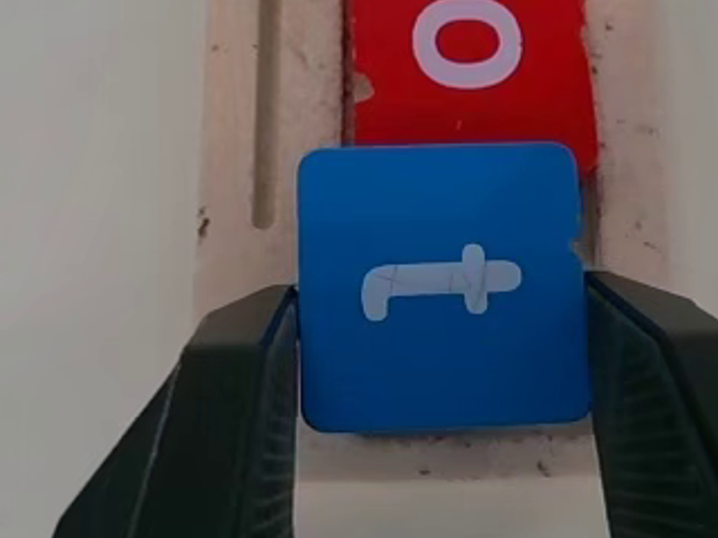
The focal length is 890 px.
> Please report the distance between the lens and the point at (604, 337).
Around 8.8 cm
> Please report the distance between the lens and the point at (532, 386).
Around 9.3 cm
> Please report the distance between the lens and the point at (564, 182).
Around 9.4 cm
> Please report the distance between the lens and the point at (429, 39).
Around 10.9 cm
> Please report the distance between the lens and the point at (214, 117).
Around 12.1 cm
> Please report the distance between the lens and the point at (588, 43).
Around 12.0 cm
